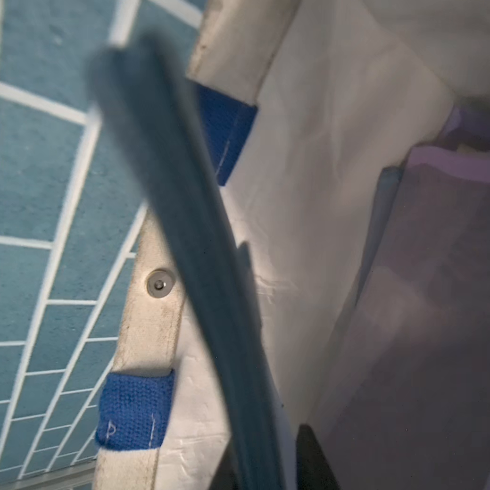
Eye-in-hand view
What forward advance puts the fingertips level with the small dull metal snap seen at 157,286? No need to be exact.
Roughly 8cm ahead of the tips.
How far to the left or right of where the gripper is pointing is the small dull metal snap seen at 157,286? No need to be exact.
Roughly 6cm left for the small dull metal snap seen at 157,286.
